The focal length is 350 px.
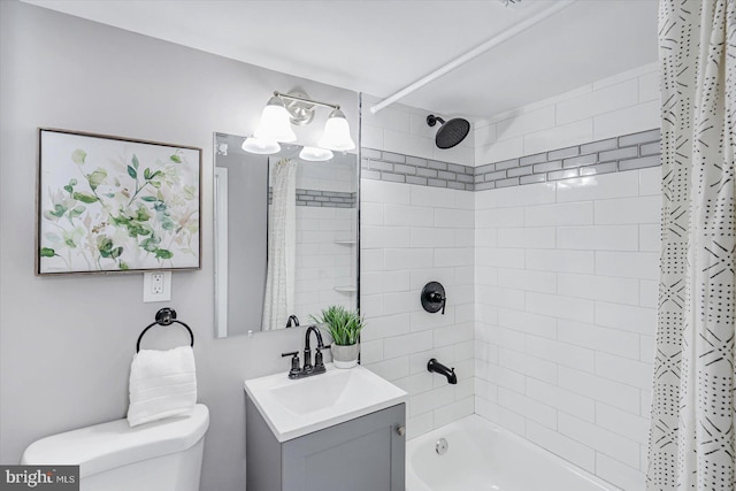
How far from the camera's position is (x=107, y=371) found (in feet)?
4.14

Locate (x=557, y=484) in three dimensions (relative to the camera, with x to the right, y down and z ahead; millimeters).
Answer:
(972, 1230, 1777)

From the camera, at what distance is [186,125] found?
55.3 inches

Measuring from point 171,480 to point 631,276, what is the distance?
2009 mm

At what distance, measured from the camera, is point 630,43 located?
4.51ft

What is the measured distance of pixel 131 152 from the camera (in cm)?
129

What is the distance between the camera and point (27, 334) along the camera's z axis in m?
1.15

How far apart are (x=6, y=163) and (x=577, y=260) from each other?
7.75ft

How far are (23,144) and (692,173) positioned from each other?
1.80m

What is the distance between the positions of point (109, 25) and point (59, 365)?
1.23 m

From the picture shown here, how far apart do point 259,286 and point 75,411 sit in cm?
75

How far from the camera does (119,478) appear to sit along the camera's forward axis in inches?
43.1

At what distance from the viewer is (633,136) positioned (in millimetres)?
1569

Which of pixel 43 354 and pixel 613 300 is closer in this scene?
pixel 43 354

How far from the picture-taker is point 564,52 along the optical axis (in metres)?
1.45

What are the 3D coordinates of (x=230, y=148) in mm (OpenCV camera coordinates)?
(-592, -416, 1488)

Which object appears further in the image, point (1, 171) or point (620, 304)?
point (620, 304)

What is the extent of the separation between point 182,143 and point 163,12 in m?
0.45

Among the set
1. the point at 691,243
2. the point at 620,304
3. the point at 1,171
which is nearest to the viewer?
the point at 691,243

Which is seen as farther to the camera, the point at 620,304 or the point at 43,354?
the point at 620,304

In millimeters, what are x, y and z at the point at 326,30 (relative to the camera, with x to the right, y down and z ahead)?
(-159, -813, 1307)

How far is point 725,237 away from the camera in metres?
0.53

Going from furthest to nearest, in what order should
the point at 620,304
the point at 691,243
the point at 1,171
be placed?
the point at 620,304
the point at 1,171
the point at 691,243
